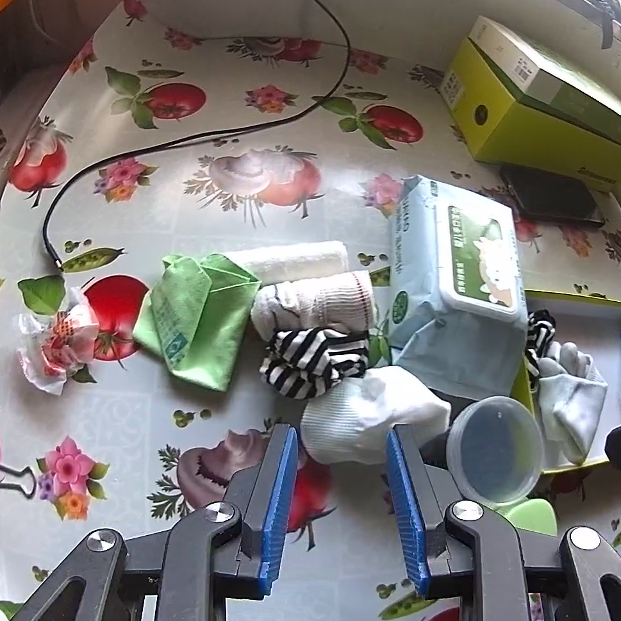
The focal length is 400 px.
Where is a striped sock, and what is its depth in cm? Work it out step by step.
Location: (312, 359)
Opposite edges: (260, 366), (368, 360)
Size in the image = √((368 - 260)² + (366 - 360)²) = 108 px
Physical size ≈ 6.9 cm
Distance from the camera = focal length × physical size / size in the image = 400 × 6.9 / 108 = 25.6 cm
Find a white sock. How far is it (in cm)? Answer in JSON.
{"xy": [370, 416], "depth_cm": 22.7}
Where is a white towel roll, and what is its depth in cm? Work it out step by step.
Location: (289, 259)
Opposite edges: (244, 268), (347, 256)
Size in the image = √((347 - 244)² + (268 - 256)²) = 104 px
Physical size ≈ 7.2 cm
Distance from the camera = focal length × physical size / size in the image = 400 × 7.2 / 104 = 27.7 cm
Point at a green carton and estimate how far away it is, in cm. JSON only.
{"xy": [539, 99], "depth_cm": 31.9}
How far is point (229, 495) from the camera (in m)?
0.088
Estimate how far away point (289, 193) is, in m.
0.329
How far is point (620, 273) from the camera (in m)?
0.413
